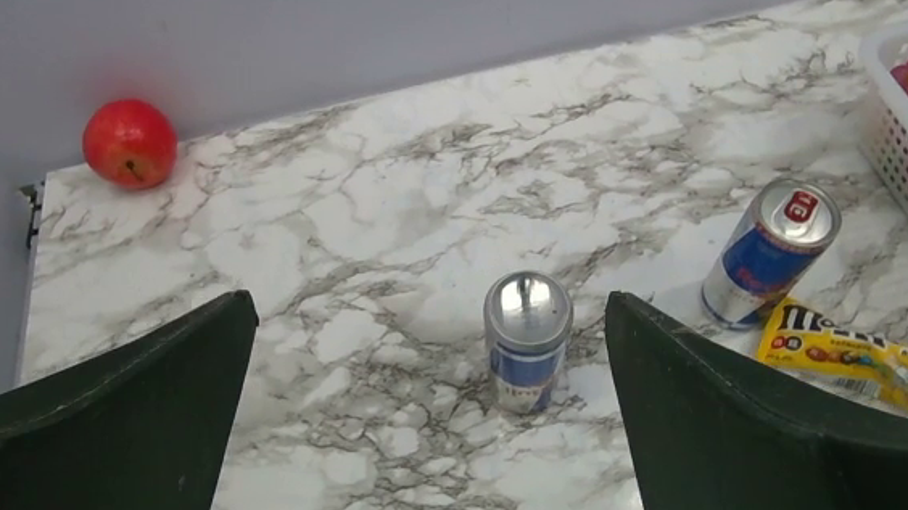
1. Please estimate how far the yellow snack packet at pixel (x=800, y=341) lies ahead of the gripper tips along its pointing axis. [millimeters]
Approximately 147 mm.
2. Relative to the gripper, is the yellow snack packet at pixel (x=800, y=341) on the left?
No.
